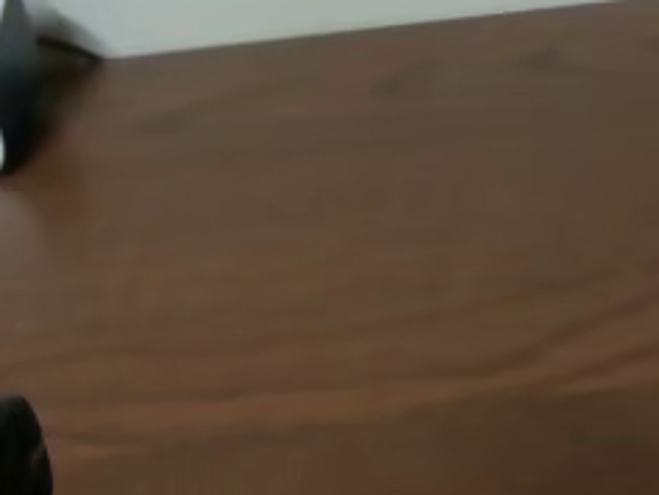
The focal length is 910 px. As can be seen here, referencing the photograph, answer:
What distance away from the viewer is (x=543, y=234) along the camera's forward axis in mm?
392

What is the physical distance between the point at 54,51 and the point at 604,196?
0.368 metres

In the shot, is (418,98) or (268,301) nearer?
(268,301)

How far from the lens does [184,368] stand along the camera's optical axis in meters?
0.362

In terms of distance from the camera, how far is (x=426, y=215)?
0.416 metres

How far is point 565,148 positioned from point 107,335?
0.753 ft

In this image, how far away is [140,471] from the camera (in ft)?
1.072

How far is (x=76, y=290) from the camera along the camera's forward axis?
0.411m

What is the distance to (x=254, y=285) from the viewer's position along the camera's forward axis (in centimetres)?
39.5

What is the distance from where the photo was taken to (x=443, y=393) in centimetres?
32.9

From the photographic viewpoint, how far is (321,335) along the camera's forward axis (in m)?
0.364

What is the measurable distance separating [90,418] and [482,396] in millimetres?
140

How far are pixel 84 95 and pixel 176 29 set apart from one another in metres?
0.069

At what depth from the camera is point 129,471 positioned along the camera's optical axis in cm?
32.8

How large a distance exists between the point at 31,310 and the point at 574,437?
0.759ft

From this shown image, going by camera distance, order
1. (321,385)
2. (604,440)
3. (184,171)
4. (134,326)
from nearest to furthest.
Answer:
(604,440) < (321,385) < (134,326) < (184,171)

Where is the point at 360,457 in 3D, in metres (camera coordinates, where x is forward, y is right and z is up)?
(0.315, 0.012, -0.070)

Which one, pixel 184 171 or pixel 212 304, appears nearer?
pixel 212 304

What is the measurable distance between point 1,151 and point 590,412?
1.055ft

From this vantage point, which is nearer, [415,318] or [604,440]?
[604,440]

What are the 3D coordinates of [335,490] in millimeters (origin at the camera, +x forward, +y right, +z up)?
(305, 3, -78)

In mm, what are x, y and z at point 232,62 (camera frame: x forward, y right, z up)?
(576, -59, 116)

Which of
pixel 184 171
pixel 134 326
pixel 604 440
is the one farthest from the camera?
pixel 184 171
